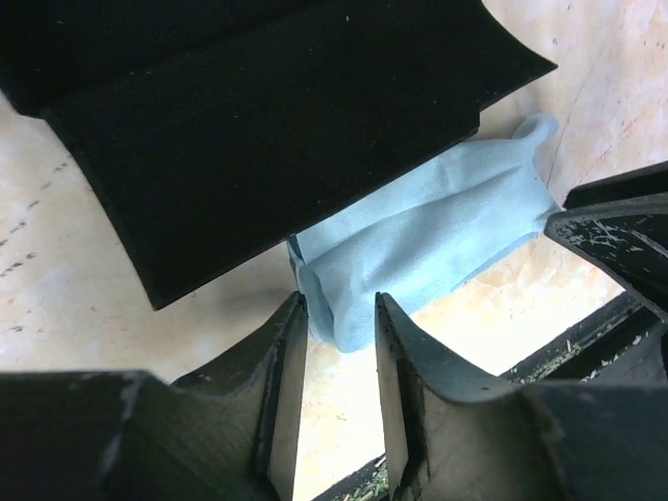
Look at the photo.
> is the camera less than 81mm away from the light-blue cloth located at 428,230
nope
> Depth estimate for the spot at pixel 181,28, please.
I'd say 11.5cm.
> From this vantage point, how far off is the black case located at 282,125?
It's roughly 12.4cm from the lens.
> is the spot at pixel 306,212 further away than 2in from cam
yep
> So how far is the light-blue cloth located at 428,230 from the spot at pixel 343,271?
About 3.8cm apart.
